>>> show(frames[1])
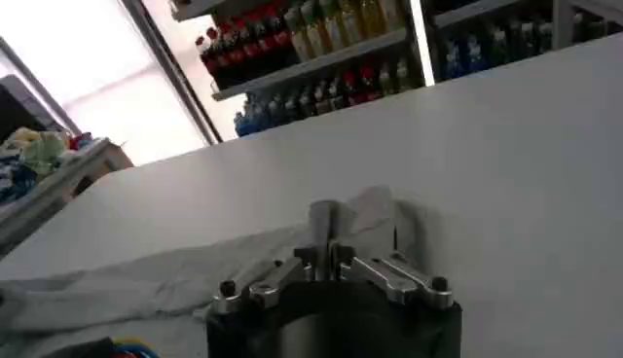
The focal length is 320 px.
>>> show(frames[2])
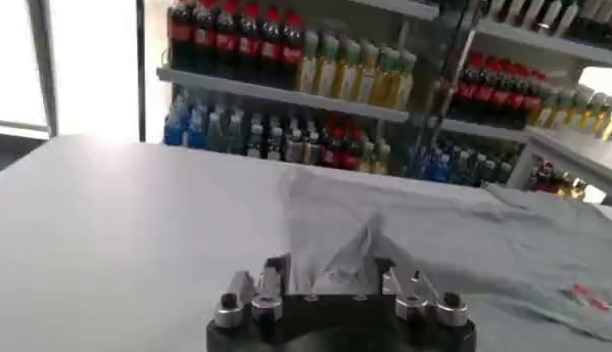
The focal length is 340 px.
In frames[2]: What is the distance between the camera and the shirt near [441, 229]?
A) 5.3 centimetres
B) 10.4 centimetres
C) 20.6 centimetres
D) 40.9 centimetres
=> D
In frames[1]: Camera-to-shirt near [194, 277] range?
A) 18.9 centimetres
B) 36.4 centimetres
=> B
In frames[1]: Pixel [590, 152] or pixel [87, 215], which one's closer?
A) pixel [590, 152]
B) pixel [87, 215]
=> A
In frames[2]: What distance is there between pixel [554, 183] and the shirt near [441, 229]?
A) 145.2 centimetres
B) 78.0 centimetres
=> A
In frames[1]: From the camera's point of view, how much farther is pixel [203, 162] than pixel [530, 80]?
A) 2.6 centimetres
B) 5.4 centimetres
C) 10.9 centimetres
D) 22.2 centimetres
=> D
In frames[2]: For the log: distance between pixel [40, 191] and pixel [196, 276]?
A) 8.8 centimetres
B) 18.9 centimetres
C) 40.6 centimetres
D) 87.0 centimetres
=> B
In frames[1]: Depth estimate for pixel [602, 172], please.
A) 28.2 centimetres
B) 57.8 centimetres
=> A
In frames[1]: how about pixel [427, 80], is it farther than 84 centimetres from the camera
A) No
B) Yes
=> B
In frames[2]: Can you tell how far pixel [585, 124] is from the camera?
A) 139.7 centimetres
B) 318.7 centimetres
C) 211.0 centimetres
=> A
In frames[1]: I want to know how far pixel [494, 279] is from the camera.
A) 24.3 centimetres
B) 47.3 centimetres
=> A
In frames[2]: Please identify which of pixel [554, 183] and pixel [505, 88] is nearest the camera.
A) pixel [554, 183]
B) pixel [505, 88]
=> B
